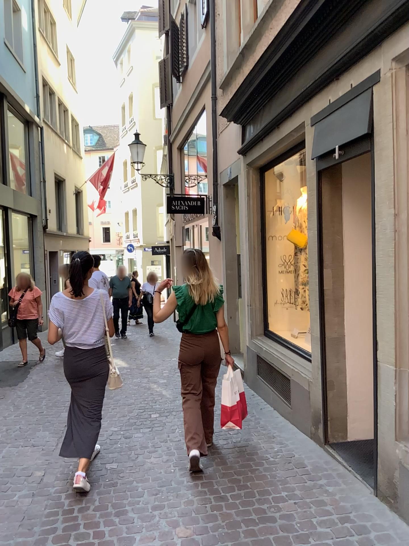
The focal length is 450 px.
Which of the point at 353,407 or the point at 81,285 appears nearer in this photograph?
the point at 81,285

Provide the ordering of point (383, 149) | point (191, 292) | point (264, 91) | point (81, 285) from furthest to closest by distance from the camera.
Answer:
1. point (264, 91)
2. point (191, 292)
3. point (81, 285)
4. point (383, 149)

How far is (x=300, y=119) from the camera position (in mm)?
3629

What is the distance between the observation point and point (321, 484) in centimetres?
293

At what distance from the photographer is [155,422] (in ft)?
14.3

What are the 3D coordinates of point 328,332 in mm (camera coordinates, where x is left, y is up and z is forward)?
(-970, -484, 3588)

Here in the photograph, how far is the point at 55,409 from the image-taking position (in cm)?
478

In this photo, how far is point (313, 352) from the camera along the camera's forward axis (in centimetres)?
368

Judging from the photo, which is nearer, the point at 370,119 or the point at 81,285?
the point at 370,119

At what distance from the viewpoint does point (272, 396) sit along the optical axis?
15.6 feet

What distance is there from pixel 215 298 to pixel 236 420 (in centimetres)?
101

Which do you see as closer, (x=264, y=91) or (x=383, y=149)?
(x=383, y=149)

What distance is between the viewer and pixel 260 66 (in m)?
4.03

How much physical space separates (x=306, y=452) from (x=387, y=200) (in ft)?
6.59

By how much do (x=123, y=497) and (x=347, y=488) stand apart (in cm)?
143

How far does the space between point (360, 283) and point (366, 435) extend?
1210 mm

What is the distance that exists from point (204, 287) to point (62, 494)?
1714 mm

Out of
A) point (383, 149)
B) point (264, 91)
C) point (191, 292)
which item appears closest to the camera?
point (383, 149)

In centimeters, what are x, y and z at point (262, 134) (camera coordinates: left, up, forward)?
(-57, 137, 456)

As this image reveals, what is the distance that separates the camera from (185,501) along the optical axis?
2.86 meters

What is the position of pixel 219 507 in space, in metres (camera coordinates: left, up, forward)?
(-0.09, -1.43, 2.75)

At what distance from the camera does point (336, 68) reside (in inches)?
118

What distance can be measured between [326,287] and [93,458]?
2.24 m
